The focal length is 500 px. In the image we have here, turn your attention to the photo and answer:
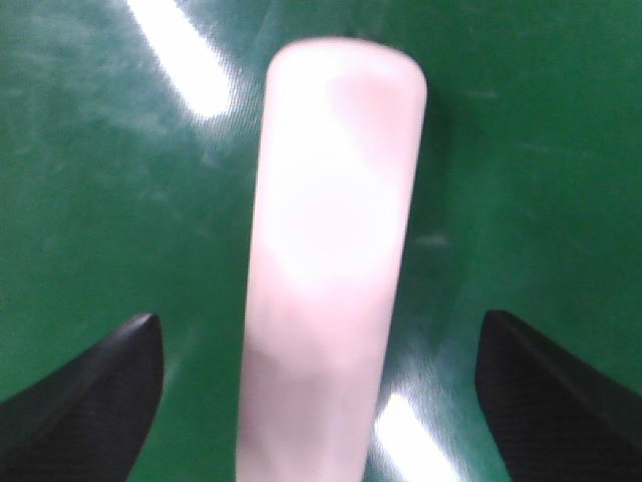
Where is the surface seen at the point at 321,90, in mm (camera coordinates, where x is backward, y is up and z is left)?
(-118, 32, 0)

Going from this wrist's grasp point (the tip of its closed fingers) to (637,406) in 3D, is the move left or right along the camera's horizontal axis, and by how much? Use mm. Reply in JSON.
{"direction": "right", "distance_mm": 50}

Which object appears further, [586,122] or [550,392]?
[586,122]

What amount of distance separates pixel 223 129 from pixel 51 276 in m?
0.092

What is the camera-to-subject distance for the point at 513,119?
17.0 centimetres

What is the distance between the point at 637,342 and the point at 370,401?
0.114 meters

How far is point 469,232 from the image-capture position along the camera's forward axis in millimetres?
181

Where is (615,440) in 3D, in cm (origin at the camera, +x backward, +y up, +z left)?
(-7.2, -3.1, -4.3)

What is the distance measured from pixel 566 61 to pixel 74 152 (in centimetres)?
17.4

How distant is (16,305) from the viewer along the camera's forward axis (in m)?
0.202

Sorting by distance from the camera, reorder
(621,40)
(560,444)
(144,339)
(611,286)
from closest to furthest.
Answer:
1. (560,444)
2. (144,339)
3. (621,40)
4. (611,286)

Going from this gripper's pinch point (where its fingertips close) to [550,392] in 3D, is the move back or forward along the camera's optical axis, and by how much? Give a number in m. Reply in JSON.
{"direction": "back", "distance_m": 0.032}

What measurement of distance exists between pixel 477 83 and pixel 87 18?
0.134 meters

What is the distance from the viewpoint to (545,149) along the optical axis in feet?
0.562

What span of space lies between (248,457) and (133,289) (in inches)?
3.27

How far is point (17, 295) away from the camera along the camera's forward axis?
20.1 cm

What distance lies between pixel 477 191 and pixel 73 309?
0.534ft

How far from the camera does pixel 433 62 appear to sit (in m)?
0.167

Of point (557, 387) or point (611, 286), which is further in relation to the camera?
point (611, 286)

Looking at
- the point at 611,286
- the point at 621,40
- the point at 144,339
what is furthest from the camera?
the point at 611,286

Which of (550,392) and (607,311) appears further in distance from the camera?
(607,311)

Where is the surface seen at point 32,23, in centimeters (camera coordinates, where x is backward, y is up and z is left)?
(-17.2, 7.0, 9.9)

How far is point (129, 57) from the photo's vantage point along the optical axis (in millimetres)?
173

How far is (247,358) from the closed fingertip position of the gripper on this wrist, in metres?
0.029

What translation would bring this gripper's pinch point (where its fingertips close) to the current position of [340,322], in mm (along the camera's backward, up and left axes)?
(-13, 4, -5)

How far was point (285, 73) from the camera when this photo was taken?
0.387ft

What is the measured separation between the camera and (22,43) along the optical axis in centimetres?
17.5
